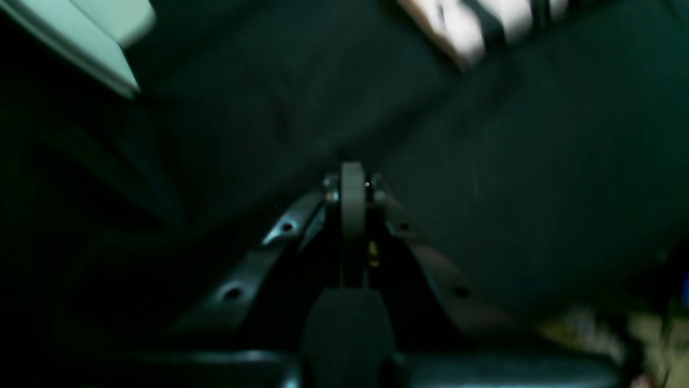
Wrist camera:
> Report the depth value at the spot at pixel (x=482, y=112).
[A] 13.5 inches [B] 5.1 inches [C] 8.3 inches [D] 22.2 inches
[C] 8.3 inches
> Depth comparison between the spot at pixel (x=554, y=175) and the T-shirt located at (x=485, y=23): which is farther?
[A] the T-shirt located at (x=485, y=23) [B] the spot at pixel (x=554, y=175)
[A] the T-shirt located at (x=485, y=23)
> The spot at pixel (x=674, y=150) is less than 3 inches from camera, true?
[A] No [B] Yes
[A] No
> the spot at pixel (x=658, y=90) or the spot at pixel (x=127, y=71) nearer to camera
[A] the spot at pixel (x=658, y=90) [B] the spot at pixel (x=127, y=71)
[A] the spot at pixel (x=658, y=90)
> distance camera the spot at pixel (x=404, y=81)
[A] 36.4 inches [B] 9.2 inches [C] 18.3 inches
[B] 9.2 inches
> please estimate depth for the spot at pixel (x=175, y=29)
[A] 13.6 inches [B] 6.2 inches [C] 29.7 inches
[A] 13.6 inches
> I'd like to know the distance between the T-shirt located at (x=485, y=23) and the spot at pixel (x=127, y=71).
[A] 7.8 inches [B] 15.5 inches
[B] 15.5 inches
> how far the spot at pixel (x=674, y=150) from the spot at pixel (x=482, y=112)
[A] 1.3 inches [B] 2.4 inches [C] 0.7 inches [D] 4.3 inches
[D] 4.3 inches
